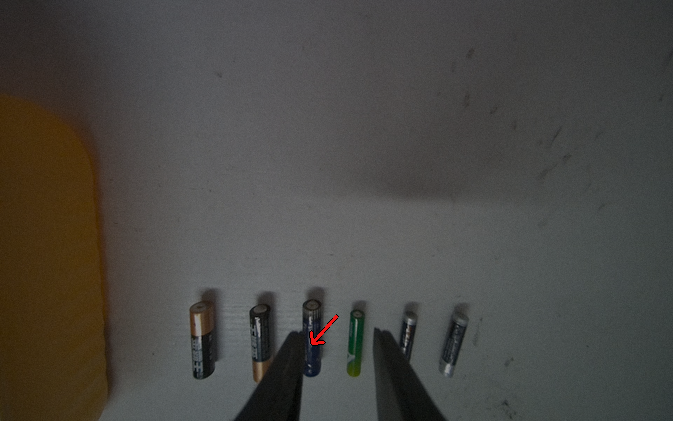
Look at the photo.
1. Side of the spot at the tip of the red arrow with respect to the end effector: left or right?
left
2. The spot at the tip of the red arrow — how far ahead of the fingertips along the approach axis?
4 centimetres
